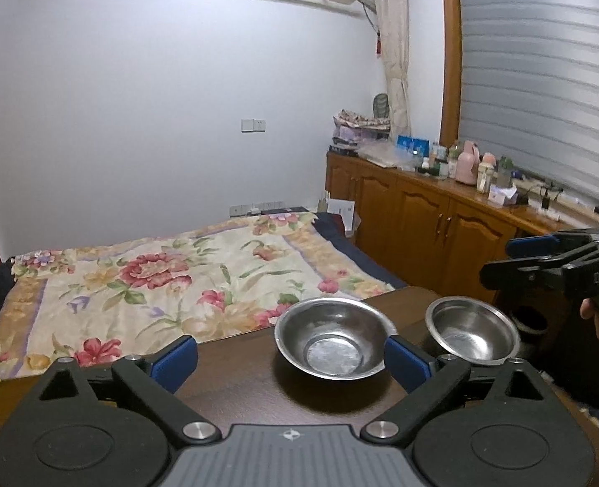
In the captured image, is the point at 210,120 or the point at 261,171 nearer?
the point at 210,120

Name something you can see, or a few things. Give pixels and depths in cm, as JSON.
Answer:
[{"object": "dark wooden table", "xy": [232, 390], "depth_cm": 28.0}, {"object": "floral cover", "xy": [157, 286], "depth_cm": 90.8}]

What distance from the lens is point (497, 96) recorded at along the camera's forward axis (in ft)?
4.585

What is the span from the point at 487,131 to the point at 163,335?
75.71 inches

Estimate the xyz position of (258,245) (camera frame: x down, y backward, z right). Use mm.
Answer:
(7, -1224, -160)

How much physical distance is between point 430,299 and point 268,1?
7.106 ft

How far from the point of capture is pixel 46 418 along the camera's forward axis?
4.6 cm

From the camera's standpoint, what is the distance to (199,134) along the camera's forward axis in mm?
1842

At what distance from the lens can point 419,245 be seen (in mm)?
1591

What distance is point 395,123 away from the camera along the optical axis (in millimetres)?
1976

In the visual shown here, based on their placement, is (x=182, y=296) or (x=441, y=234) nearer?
(x=182, y=296)

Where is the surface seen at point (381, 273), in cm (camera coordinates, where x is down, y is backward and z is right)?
(10.7, -109.5, 29.7)

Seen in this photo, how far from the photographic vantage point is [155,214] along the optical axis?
1888 millimetres

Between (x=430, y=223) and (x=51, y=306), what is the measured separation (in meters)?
1.665

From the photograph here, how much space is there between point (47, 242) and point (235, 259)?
4.926 feet

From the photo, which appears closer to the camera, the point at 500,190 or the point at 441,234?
the point at 500,190

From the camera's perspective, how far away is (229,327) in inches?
30.39

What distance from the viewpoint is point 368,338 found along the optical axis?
346mm
